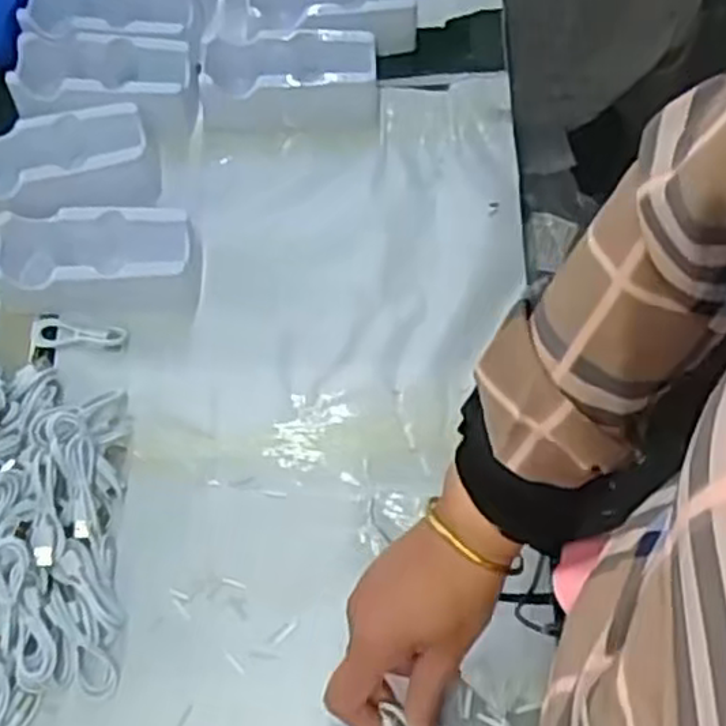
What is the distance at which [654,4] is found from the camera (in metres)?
1.16

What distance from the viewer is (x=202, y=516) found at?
0.67m

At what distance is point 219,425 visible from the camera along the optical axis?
2.294 ft

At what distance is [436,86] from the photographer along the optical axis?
840 millimetres

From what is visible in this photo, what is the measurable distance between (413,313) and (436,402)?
3.18 inches

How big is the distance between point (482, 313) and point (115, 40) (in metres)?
0.42

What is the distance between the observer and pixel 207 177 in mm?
784

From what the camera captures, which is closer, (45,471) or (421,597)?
(421,597)

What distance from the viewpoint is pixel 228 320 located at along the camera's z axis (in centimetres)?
72.9

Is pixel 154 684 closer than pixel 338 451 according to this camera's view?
Yes

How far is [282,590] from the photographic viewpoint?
2.135ft

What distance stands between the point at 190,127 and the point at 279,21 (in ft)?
0.48

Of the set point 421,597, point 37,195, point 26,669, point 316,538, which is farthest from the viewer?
point 37,195

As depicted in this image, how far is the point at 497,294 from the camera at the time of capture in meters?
0.74

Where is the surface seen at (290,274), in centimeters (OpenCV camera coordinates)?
(-6.1, -7.5, 74.9)

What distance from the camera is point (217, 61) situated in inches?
32.61

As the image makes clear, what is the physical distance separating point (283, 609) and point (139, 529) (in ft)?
0.40

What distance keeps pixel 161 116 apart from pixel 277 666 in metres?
0.47

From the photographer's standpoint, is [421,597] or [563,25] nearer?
[421,597]

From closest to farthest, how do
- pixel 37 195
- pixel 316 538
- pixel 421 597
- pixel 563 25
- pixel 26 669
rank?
pixel 421 597 < pixel 26 669 < pixel 316 538 < pixel 37 195 < pixel 563 25

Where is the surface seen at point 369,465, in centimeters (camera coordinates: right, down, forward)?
(0.5, 7.8, 68.2)

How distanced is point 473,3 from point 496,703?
65.4 centimetres

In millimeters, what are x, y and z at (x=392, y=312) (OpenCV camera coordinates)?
(25, -42, 737)
